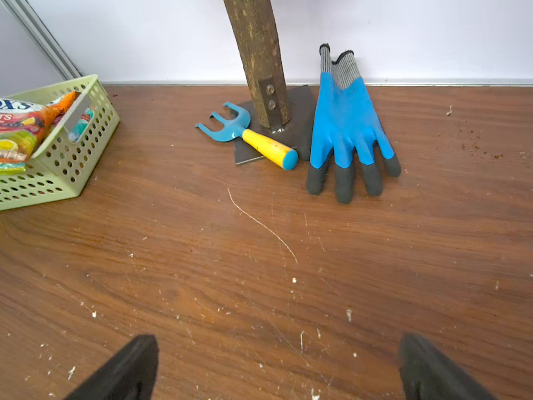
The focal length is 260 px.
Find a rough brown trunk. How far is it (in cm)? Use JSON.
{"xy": [258, 35], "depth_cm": 31.0}
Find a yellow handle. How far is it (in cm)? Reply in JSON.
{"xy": [248, 135], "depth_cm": 38.7}
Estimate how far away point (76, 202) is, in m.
0.414
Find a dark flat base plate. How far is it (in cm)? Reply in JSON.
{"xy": [299, 104], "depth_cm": 42.9}
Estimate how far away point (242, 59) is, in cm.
33.9
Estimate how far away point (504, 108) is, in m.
0.347
